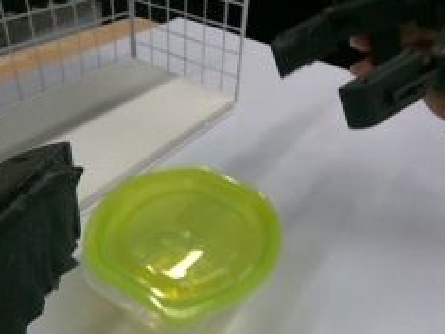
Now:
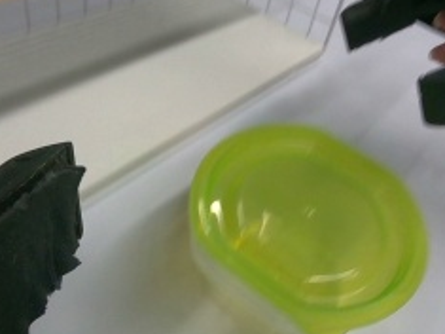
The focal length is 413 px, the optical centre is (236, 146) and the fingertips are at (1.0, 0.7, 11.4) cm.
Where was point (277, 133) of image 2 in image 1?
[163, 175]
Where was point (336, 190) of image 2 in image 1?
[211, 212]
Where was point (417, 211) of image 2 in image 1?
[275, 213]
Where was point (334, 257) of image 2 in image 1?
[205, 262]
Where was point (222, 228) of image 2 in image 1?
[115, 260]
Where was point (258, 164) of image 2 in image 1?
[146, 202]
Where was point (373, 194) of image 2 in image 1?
[242, 208]
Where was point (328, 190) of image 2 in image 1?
[205, 213]
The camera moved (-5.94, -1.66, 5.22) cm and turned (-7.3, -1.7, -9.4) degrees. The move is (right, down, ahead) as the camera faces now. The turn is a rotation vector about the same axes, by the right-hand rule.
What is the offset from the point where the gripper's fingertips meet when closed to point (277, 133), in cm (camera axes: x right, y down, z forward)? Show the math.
Same point in image 1: (163, 175)
Lens distortion: small
With the camera's turn undone = (163, 175) rotated by (7.3, 1.7, 9.4) degrees = (176, 111)
Shift in x = 176 - 277 = -101 px
Pixels from centre = 176 - 236 = -60 px
Depth = (focal length × move right - pixels from centre × move ahead) / shift = (413 × (-5.94) - (-60) × 5.22) / (-101) = (-2453.22 - (-313.2)) / (-101) = -2140.02 / (-101) = 21.2 cm
Right of the camera = (x - centre x) × depth / focal length = (277 - 236) × 21.2 / 413 = 2.1 cm
Down from the camera = (y - centre y) × depth / focal length = (133 - 146) × 21.2 / 413 = -0.7 cm
From the fingertips = (right, down, depth) - fingertips = (2.1, -0.7, 21.2) - (1.0, 0.7, 11.4) = (1.1, -1.4, 9.8) cm
Between the fingers? no
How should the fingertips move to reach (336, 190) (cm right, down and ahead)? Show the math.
Same point in image 1: (211, 212)
Lens distortion: small
With the camera's turn undone = (211, 212) rotated by (7.3, 1.7, 9.4) degrees = (217, 155)
Shift in x = 217 - 336 = -119 px
Pixels from centre = 217 - 236 = -19 px
Depth = (focal length × move right - pixels from centre × move ahead) / shift = (413 × (-5.94) - (-19) × 5.22) / (-119) = (-2453.22 - (-99.18)) / (-119) = -2354.04 / (-119) = 19.8 cm
Right of the camera = (x - centre x) × depth / focal length = (336 - 236) × 19.8 / 413 = 4.8 cm
Down from the camera = (y - centre y) × depth / focal length = (190 - 146) × 19.8 / 413 = 2.1 cm
From the fingertips = (right, down, depth) - fingertips = (4.8, 2.1, 19.8) - (1.0, 0.7, 11.4) = (3.8, 1.4, 8.4) cm
Between the fingers? no
